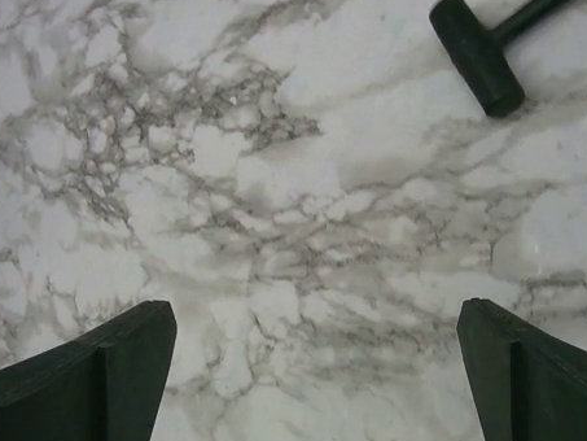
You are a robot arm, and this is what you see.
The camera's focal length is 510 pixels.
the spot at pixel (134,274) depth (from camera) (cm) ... 44.0
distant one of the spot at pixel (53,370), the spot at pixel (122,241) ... spot at pixel (122,241)
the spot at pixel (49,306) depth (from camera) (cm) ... 51.3
